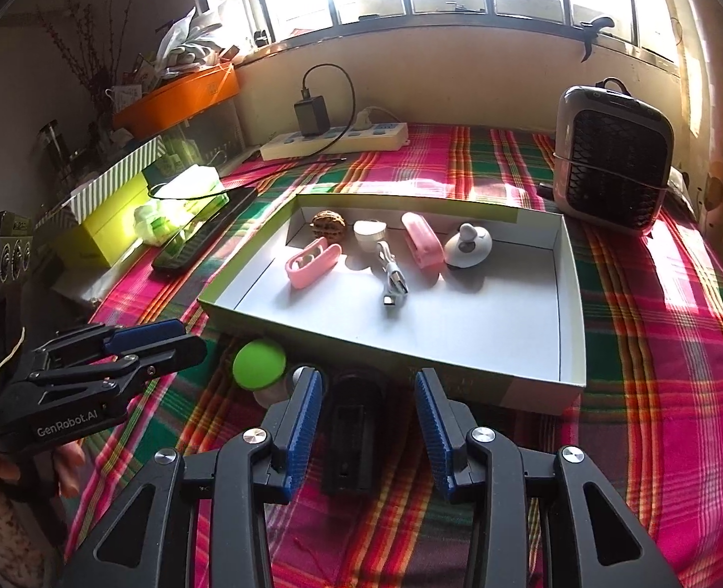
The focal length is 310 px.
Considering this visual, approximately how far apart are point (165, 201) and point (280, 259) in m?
0.232

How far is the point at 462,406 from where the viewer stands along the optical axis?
0.093 meters

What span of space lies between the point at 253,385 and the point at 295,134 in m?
0.497

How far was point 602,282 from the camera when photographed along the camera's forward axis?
18.8 cm

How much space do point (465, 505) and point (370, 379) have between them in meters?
0.082

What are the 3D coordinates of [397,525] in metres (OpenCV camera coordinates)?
(0.017, 0.110, 0.115)

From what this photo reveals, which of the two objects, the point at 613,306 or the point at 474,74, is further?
the point at 474,74

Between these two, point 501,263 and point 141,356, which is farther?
point 501,263

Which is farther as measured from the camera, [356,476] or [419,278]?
[419,278]

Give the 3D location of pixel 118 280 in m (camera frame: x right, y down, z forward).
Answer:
(-0.337, -0.020, 0.330)

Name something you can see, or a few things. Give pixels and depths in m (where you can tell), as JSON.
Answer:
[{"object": "shallow white box", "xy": [570, 284], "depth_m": 0.160}, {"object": "walnut", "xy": [328, 222], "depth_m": 0.255}, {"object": "green-lidded jar", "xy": [259, 364], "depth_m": 0.160}, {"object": "USB cable", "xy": [393, 279]}, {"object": "white knob", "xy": [468, 245], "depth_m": 0.211}, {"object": "small heater", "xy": [613, 164], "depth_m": 0.178}]

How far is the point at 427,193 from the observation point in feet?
1.019

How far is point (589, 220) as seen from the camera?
0.227 m

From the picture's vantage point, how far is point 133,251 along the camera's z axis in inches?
14.99

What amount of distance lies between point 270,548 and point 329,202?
0.271 meters

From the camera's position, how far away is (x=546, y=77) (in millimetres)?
350

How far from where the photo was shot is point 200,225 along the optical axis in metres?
0.383

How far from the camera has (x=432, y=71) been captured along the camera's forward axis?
42.2 centimetres
